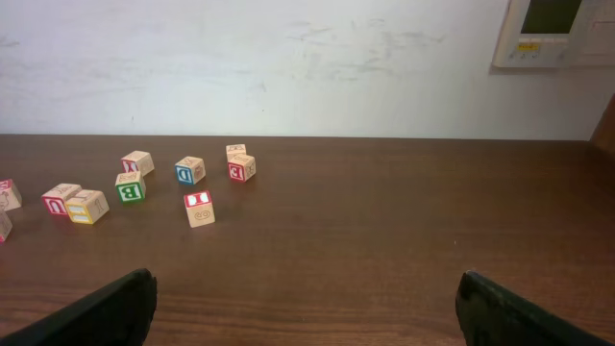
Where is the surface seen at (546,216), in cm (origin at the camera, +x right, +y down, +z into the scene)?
(31.7, 5.9, 40.6)

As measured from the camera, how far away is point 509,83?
575 mm

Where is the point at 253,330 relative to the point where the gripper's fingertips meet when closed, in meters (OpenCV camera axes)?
(-0.044, 0.100, 0.170)

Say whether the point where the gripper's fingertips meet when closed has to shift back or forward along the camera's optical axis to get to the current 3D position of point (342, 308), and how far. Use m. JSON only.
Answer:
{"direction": "forward", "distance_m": 0.189}

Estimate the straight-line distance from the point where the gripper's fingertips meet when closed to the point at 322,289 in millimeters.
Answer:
223

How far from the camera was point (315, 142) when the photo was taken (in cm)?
60.8

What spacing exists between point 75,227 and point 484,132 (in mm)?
707

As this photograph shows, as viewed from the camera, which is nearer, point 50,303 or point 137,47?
point 50,303

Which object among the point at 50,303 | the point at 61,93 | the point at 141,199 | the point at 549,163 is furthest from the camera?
the point at 61,93

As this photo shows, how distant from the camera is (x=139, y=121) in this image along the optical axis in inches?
24.61

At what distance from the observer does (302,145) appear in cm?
59.4

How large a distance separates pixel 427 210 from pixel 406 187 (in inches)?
2.23

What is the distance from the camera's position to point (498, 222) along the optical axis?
0.40 metres

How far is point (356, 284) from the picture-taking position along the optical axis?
0.31m

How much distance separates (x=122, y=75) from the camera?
22.88 inches

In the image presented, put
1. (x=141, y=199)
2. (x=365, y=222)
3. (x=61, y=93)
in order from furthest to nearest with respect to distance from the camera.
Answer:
(x=61, y=93), (x=141, y=199), (x=365, y=222)

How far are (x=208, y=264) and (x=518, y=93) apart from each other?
2.032 ft

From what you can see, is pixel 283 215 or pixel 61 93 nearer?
pixel 283 215

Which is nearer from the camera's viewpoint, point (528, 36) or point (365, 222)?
point (365, 222)

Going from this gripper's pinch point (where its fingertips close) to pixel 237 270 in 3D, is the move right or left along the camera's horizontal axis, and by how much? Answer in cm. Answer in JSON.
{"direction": "left", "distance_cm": 6.9}

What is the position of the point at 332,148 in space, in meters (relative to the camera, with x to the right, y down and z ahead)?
(0.051, -0.044, 0.582)

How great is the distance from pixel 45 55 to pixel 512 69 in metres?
0.85

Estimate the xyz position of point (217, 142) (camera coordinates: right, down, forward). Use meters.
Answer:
(-0.169, -0.057, 0.604)

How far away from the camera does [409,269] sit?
326mm

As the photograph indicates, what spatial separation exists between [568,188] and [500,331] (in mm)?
525

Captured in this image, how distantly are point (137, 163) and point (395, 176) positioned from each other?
0.40 metres

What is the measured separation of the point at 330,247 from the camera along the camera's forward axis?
0.35m
